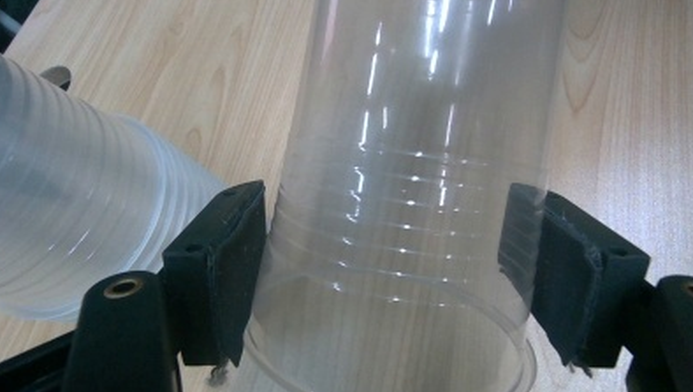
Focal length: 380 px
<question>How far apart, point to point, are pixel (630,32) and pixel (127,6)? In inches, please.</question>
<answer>Around 14.8 in, point to point.</answer>
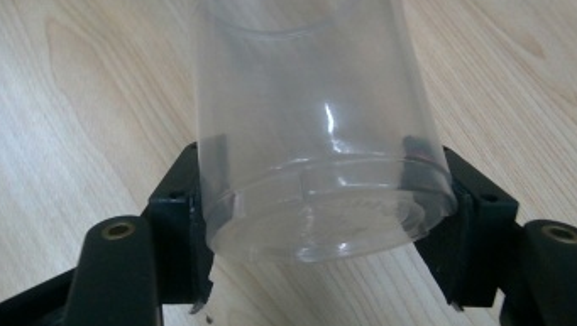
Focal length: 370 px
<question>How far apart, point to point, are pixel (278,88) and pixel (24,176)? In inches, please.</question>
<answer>Around 5.5 in, point to point.</answer>
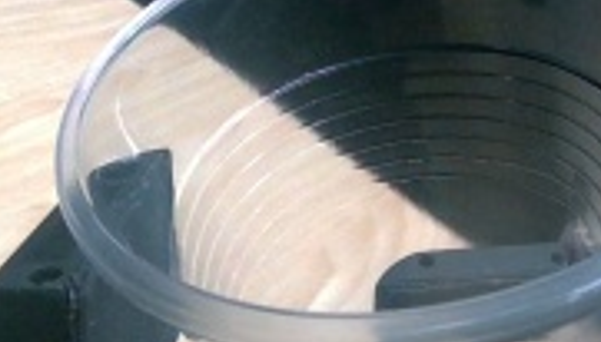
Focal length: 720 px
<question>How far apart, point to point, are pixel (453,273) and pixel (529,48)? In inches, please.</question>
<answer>Around 1.6 in, point to point.</answer>
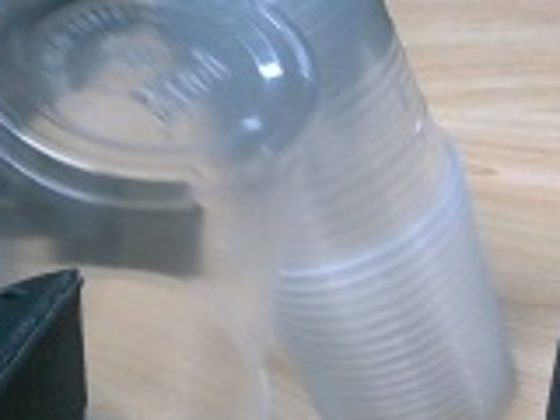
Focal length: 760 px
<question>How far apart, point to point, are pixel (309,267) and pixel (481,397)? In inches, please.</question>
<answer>Around 3.2 in, point to point.</answer>
